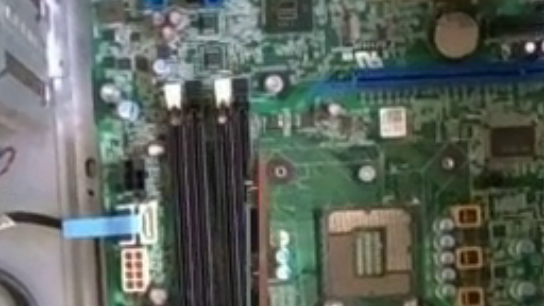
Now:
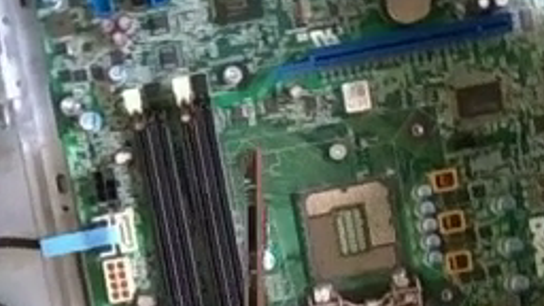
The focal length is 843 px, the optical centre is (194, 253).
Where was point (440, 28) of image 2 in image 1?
[484, 66]
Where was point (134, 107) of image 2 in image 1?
[174, 102]
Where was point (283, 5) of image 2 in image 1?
[333, 22]
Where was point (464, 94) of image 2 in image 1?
[498, 134]
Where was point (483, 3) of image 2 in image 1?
[529, 47]
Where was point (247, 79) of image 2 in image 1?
[288, 90]
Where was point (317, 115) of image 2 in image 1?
[352, 135]
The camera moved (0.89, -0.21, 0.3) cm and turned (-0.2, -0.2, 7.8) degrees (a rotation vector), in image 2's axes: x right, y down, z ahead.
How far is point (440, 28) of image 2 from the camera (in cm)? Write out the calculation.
Match in image 1: (484, 66)
Lens distortion: small
Without the rotation = (484, 66) rotated by (0.2, 0.2, -7.8) degrees = (459, 25)
Disparity in x = 459 − 440 = 19 px
Pixels from centre = 459 − 194 = 265 px
Depth = (focal length × move right − pixels from centre × move ahead) / disparity = (843 × 0.89 − 265 × 0.3) / 19 = (750.27 − 79.5) / 19 = 670.77 / 19 = 35.3 cm
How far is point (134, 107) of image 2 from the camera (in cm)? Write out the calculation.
Match in image 1: (174, 102)
Lens distortion: small
Without the rotation = (174, 102) rotated by (0.2, 0.2, -7.8) degrees = (156, 103)
Disparity in x = 156 − 134 = 22 px
Pixels from centre = 156 − 194 = -38 px
Depth = (focal length × move right − pixels from centre × move ahead) / disparity = (843 × 0.89 − (-38) × 0.3) / 22 = (750.27 − (-11.4)) / 22 = 761.67 / 22 = 34.6 cm
